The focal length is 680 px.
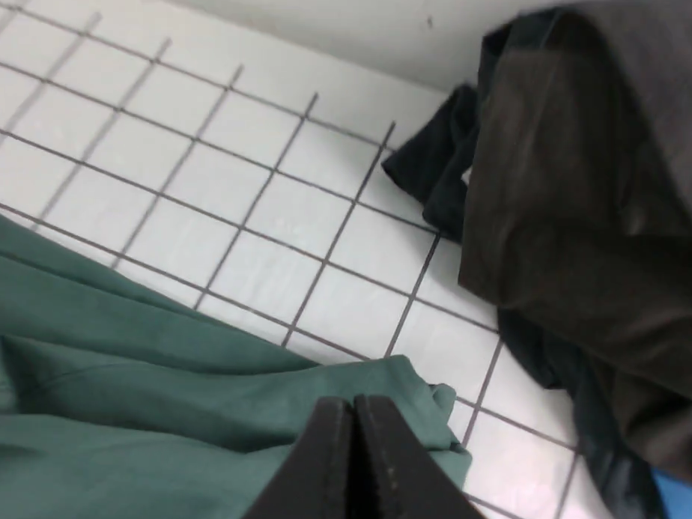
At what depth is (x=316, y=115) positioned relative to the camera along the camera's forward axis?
382 mm

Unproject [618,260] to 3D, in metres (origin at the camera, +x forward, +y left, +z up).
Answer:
(0.267, -0.106, 0.000)

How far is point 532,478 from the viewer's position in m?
0.302

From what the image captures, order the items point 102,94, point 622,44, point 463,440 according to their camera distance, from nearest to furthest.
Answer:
point 622,44
point 463,440
point 102,94

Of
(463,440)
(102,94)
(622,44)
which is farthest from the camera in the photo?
(102,94)

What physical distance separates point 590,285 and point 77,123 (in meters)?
0.278

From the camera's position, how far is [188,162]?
36.4 cm

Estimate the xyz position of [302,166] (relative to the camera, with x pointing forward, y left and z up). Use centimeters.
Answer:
(36.5, 2.4, 5.0)

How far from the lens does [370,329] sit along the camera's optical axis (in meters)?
0.324

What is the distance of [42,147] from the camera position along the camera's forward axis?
0.367 metres

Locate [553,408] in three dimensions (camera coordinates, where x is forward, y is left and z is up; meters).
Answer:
(0.317, -0.096, -0.069)

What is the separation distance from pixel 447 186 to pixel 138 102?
0.588ft

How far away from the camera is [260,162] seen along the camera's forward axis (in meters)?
0.366

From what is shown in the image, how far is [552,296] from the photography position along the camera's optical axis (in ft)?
0.967

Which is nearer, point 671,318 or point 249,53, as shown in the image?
point 671,318

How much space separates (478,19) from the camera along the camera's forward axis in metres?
0.347

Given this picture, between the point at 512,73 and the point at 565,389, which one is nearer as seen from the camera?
the point at 512,73

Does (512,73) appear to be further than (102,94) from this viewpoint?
No

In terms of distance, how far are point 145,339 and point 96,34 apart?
0.660ft

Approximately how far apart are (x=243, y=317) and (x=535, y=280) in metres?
0.136

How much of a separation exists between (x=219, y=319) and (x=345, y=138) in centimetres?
12.4

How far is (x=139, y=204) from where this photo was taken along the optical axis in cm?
35.2

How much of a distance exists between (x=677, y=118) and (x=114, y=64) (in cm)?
30.3
